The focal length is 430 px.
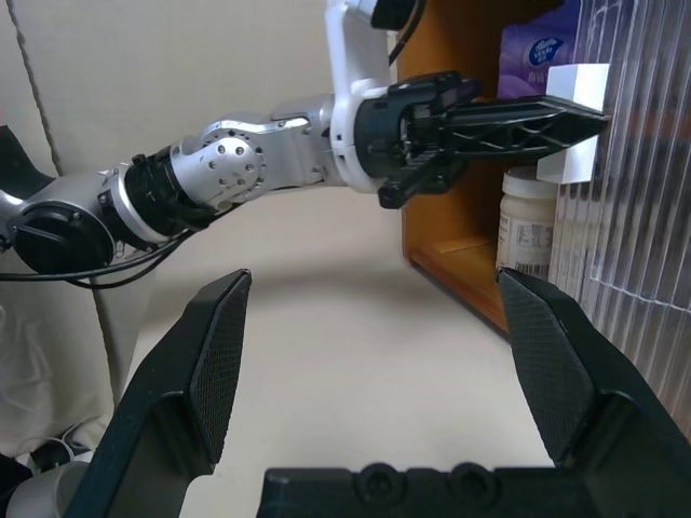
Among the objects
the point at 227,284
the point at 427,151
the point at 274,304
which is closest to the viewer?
the point at 227,284

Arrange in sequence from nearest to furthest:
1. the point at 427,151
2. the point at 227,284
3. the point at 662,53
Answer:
the point at 227,284, the point at 662,53, the point at 427,151

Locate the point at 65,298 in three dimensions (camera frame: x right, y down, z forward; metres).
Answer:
(-0.578, 0.086, 0.889)

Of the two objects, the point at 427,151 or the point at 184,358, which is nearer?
the point at 184,358

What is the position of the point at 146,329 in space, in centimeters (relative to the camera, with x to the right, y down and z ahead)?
(-16.0, 6.0, 35.0)

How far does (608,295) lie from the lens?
208 millimetres

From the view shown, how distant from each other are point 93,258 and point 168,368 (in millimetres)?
270

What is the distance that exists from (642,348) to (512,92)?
198 millimetres

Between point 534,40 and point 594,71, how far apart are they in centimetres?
12.2

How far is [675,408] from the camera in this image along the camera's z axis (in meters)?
0.19

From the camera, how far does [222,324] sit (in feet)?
0.28

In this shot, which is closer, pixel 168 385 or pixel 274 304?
pixel 168 385

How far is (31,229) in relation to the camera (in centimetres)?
28.1

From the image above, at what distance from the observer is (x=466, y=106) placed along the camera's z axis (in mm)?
209

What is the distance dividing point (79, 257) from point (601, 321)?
326mm

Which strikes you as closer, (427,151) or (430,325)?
(427,151)

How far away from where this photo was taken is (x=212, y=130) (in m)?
0.28

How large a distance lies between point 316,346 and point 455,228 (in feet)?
0.59

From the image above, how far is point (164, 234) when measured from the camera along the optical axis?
30.8 centimetres

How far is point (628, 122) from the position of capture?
18.1 centimetres

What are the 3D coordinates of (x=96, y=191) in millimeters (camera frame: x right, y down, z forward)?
(-172, -47, 299)

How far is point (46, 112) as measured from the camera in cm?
80.0

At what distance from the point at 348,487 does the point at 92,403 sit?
113.7 centimetres
